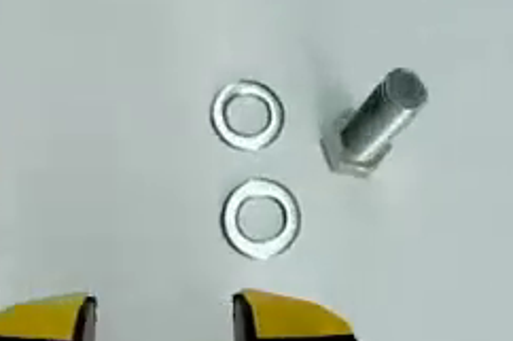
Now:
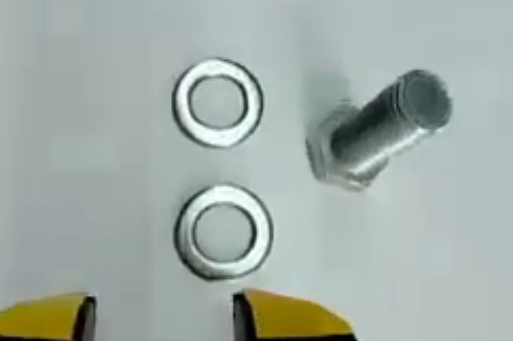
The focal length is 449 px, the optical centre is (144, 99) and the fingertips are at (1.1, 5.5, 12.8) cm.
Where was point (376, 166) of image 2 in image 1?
[378, 152]
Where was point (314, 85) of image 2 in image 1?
[325, 99]
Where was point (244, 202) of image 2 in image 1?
[275, 192]
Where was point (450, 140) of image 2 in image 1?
[445, 127]
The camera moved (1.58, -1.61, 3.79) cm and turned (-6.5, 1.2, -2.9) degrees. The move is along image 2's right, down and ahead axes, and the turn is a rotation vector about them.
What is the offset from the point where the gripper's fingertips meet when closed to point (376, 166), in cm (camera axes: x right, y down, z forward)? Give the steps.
In image 1: (378, 152)
Lens distortion: significant, but it mostly cancels in the depth
Corrected for the turn = (378, 152) rotated by (6.5, -1.2, 2.9) degrees = (363, 112)
Parallax in y = 112 - 166 = -54 px
Pixels from centre = 112 - 99 = 13 px
Depth = (focal length × move down - pixels from centre × move ahead) / parallax = (449 × (-1.61) - 13 × 3.79) / (-54) = (-722.89 - 49.27) / (-54) = -772.16 / (-54) = 14.3 cm
Right of the camera ≈ 8.2 cm
Down from the camera ≈ 2.4 cm
Offset = (right, down, depth) - fingertips = (8.2, 2.4, 14.3) - (1.1, 5.5, 12.8) = (7.1, -3.1, 1.5) cm
Would the fingertips close on that exact spot? no
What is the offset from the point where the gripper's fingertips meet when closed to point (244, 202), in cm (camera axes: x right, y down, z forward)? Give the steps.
In image 1: (275, 192)
Lens distortion: small
Corrected for the turn = (275, 192) rotated by (6.5, -1.2, 2.9) degrees = (259, 146)
Parallax in y = 146 - 202 = -56 px
Pixels from centre = 146 - 99 = 47 px
Depth = (focal length × move down - pixels from centre × move ahead) / parallax = (449 × (-1.61) - 47 × 3.79) / (-56) = (-722.89 - 178.13) / (-56) = -901.02 / (-56) = 16.1 cm
Right of the camera ≈ 3.7 cm
Down from the camera ≈ 3.8 cm
Offset = (right, down, depth) - fingertips = (3.7, 3.8, 16.1) - (1.1, 5.5, 12.8) = (2.6, -1.7, 3.3) cm
Would the fingertips close on that exact spot? no
